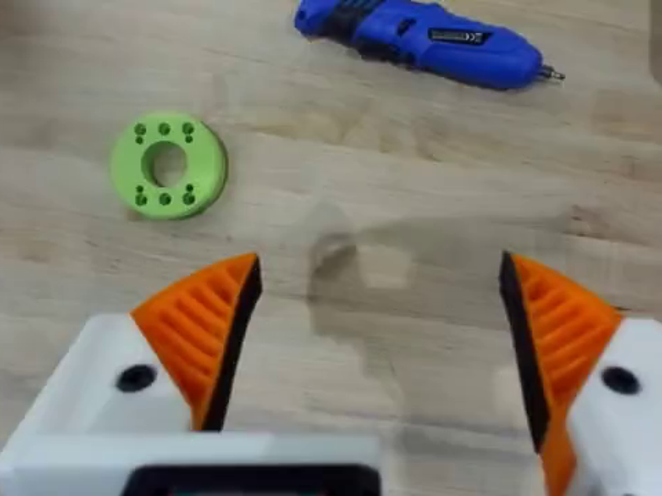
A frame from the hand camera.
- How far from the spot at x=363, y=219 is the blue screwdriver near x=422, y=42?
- Around 15.3cm.
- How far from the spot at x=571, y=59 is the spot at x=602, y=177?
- Around 10.8cm.
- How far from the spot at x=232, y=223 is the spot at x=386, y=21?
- Around 21.0cm.
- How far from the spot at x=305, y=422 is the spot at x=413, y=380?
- Around 9.8cm.
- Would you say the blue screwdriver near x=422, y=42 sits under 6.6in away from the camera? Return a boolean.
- False
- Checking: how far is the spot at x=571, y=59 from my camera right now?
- Around 43.0cm.
